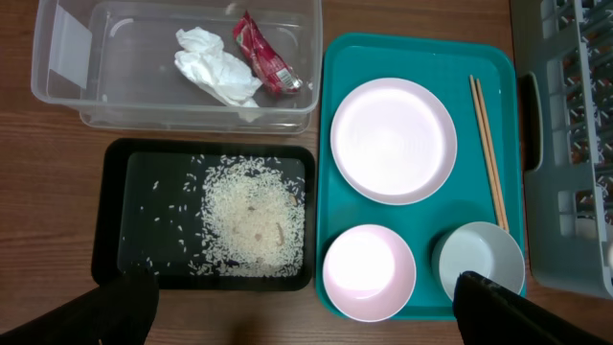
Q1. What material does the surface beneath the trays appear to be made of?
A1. Wood

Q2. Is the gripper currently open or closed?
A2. The gripper is open.

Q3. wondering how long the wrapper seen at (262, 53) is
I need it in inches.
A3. 4.9 inches

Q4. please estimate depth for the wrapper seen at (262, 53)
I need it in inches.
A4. 17.3 inches

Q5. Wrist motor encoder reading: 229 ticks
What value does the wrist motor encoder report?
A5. 229 ticks

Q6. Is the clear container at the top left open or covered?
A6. Open

